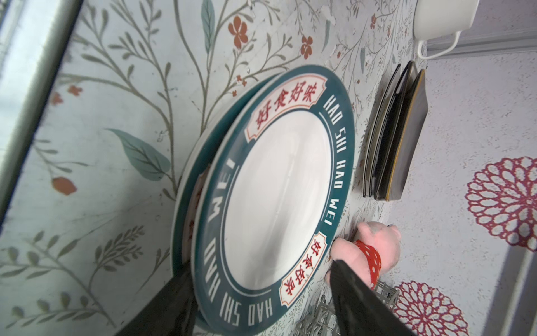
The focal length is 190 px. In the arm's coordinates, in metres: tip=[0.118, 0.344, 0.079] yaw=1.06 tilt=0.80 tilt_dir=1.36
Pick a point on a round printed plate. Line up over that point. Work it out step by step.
Round printed plate: pixel (275, 193)
Where the gripper would land: (205, 222)
Error right in the picture: about 0.055 m
Error up in the picture: about 0.010 m
Picture right, in the arm's axes = (cos(yaw), sin(yaw)) = (cos(1.06), sin(1.06)) = (0.489, 0.872)
Picture up, in the arm's axes = (-sin(yaw), cos(yaw)) = (-0.872, 0.489)
Move = error right * picture right + error up * picture up = 0.055 * (0.489, 0.872) + 0.010 * (-0.872, 0.489) = (0.018, 0.053) m
Goal = tip + move = (0.118, 0.344) + (0.018, 0.053) = (0.136, 0.397) m
Distance to move = sqrt(0.018^2 + 0.053^2) = 0.056 m
Lined up before moving (within 0.02 m)? 0.056 >= 0.02, so no
